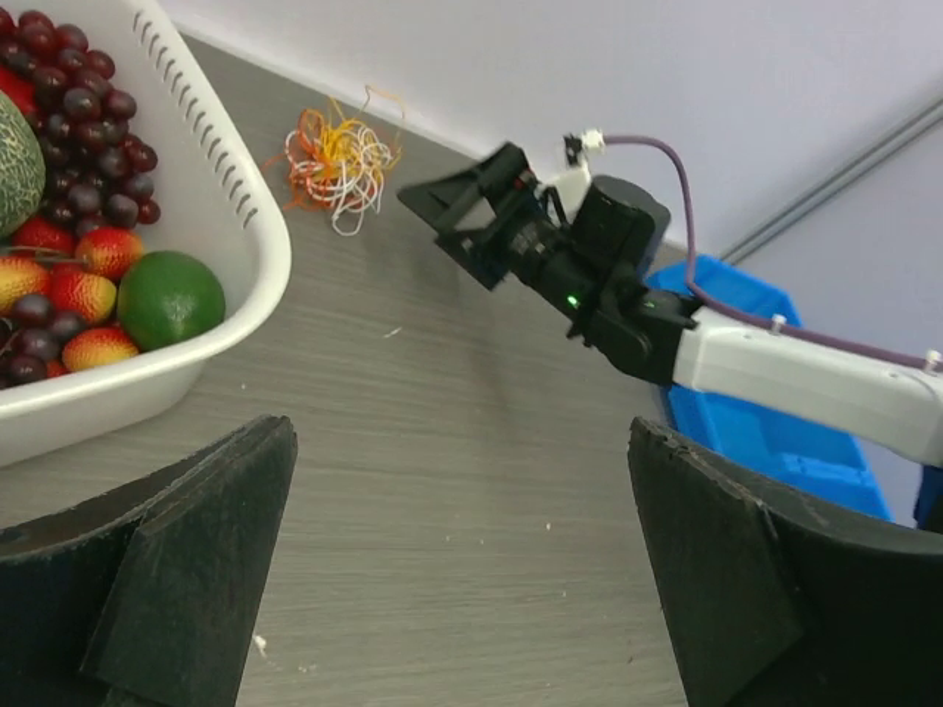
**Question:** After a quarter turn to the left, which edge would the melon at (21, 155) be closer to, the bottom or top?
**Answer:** bottom

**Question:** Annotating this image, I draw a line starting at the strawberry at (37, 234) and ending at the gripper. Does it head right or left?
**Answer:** right

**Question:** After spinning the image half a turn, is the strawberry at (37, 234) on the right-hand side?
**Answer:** yes

